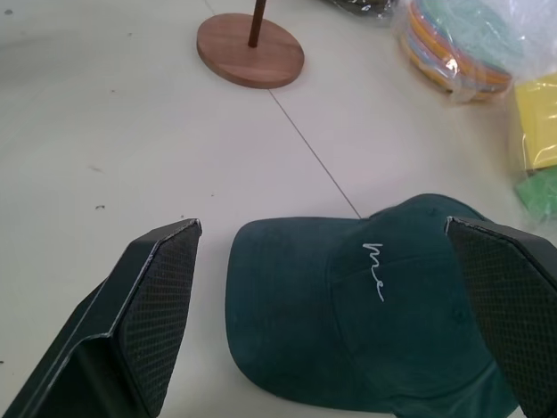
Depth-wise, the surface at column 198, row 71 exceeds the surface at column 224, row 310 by 6.0 in.
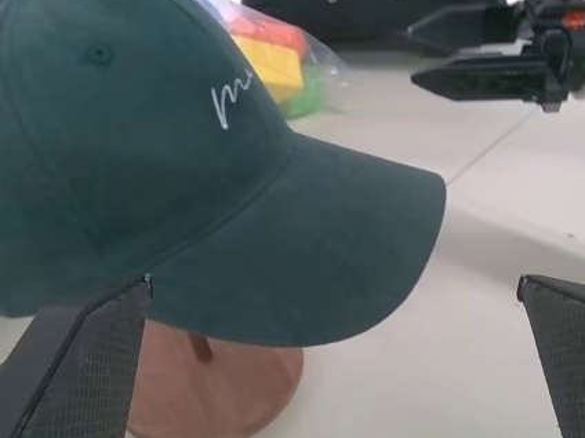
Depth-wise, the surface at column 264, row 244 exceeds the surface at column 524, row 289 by 4.6 in.
